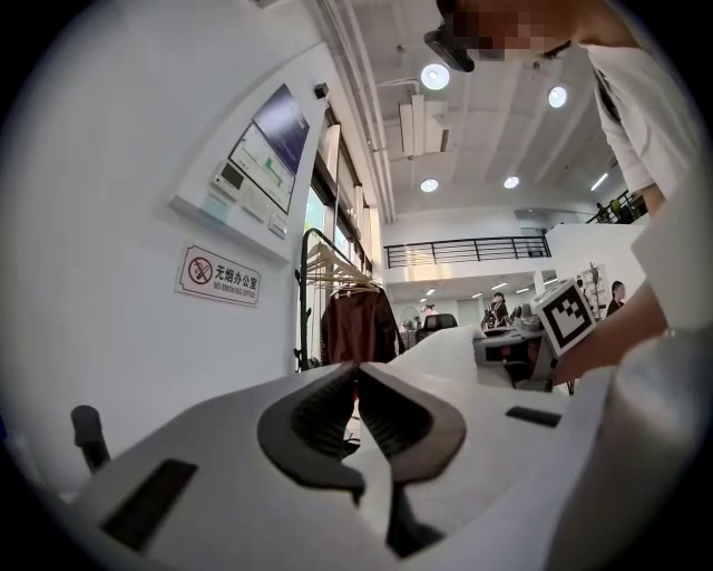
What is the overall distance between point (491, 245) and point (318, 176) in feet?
18.672

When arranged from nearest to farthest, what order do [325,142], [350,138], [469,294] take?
1. [325,142]
2. [350,138]
3. [469,294]

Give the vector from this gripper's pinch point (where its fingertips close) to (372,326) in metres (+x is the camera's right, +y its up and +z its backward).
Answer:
(0.132, -0.251, -1.002)

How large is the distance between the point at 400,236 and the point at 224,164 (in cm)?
574.2

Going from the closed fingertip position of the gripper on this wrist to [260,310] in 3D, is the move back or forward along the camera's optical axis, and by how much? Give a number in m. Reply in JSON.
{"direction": "forward", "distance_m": 0.391}

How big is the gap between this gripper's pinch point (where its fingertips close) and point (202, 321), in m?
0.418

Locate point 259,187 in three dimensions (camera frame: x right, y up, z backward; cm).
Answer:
(-29.5, 29.8, -45.5)

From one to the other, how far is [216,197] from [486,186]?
7.269 meters

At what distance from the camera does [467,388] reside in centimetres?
6.4

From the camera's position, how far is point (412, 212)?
554.5 centimetres

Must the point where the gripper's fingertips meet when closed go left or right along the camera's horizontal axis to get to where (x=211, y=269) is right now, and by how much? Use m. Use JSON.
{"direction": "left", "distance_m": 0.362}

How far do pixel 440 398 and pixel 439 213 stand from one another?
6477mm

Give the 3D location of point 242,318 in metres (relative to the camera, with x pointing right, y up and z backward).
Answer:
(-0.319, -0.108, -0.434)

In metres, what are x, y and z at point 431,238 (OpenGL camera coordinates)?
(2.651, 1.442, -5.191)

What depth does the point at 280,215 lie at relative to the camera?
563mm

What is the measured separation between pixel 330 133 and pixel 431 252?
14.399 feet

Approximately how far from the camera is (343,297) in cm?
131.1

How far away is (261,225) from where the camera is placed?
0.474 meters

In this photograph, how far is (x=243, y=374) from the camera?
15.60 inches

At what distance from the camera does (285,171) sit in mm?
589

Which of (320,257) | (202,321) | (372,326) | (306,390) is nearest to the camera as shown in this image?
(306,390)

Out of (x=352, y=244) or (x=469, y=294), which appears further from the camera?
(x=469, y=294)

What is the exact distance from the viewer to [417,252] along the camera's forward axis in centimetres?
529.8

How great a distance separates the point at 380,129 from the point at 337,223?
8.546 feet

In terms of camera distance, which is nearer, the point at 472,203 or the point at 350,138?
the point at 350,138

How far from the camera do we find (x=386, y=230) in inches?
227.79

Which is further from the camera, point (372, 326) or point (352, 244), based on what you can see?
point (352, 244)
